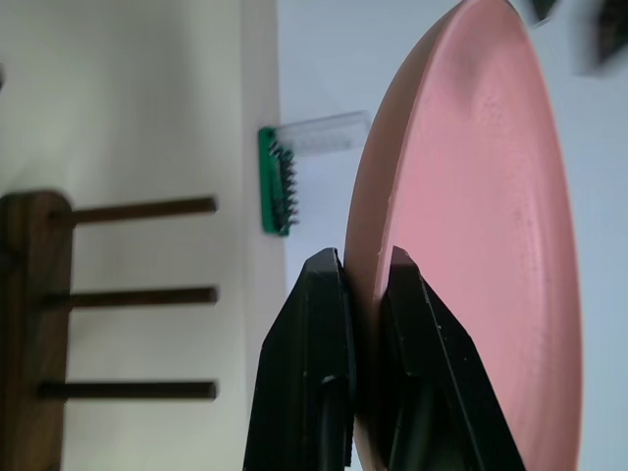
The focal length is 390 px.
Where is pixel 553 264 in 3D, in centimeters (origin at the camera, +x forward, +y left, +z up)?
(21.9, -14.0, -1.7)

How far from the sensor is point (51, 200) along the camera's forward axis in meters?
0.19

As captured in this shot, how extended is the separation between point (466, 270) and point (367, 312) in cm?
10.6

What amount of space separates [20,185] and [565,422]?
0.29 meters

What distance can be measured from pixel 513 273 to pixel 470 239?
5.5 centimetres

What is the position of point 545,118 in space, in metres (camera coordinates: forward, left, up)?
(0.201, -0.124, 0.061)

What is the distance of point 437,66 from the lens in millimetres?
87

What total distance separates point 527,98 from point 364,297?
0.563ft

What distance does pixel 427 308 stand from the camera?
0.07 metres

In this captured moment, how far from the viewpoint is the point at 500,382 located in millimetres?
179

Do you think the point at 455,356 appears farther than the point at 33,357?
No

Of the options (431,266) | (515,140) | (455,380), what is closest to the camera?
(455,380)

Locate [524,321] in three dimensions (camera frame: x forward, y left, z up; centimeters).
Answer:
(20.3, -11.4, -4.6)

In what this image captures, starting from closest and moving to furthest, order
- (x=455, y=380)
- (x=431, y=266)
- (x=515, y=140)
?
1. (x=455, y=380)
2. (x=431, y=266)
3. (x=515, y=140)

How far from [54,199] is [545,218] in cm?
26.4

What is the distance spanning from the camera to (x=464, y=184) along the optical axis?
16.0 cm

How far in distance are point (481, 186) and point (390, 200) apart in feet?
0.39

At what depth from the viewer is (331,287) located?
7.2 cm

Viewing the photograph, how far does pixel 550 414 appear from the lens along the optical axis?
185mm

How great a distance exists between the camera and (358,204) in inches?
3.18

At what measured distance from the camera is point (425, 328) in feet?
0.22

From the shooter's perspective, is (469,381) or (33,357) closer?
(469,381)
